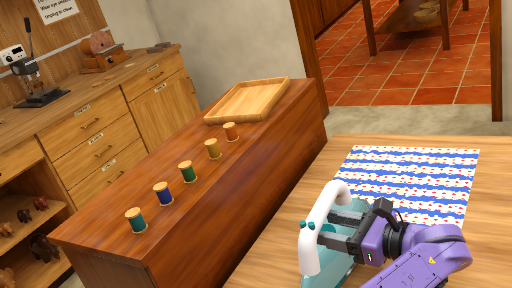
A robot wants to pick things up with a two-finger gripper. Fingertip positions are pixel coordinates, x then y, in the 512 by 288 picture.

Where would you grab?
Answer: [[153, 203], [177, 193]]

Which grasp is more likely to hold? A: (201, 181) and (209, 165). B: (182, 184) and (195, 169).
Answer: B

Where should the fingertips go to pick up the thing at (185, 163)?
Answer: [[178, 180], [200, 172]]

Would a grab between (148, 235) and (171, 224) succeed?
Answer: No

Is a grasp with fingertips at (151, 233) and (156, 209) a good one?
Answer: No

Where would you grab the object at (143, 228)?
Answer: [[126, 231], [151, 219]]

